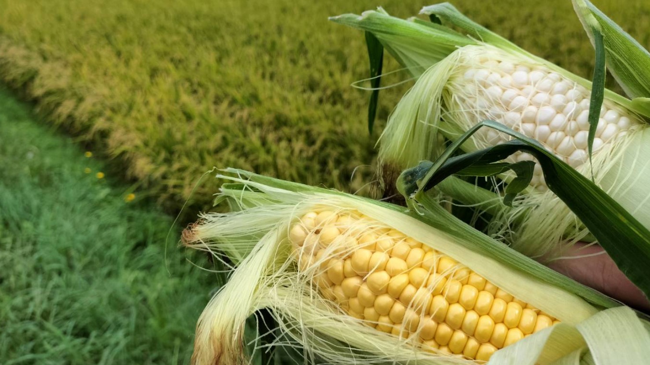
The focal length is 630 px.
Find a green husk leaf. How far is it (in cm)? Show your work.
Pixel: (444, 227)
Opposite edges: (223, 171), (616, 304)
Size in the image = √((616 - 223)² + (304 - 171)²) = 415 px
Physical size ≈ 21.0 cm
Depth = focal length · physical size / size in the image = 630 · 21.0 / 415 = 31.9 cm
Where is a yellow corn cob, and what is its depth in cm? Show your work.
Pixel: (409, 287)
Opposite edges: (288, 234), (523, 337)
Size in the image = √((523 - 288)² + (337 - 234)²) = 257 px
Physical size ≈ 12.8 cm
Depth = focal length · physical size / size in the image = 630 · 12.8 / 257 = 31.4 cm
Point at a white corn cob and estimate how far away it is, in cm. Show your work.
Pixel: (529, 106)
Opposite edges: (451, 77), (618, 137)
Size in the image = √((618 - 451)² + (137 - 77)²) = 177 px
Physical size ≈ 10.8 cm
Depth = focal length · physical size / size in the image = 630 · 10.8 / 177 = 38.4 cm
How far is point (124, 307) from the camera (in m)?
0.551
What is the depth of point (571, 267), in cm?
35.2
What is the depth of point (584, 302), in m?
0.311
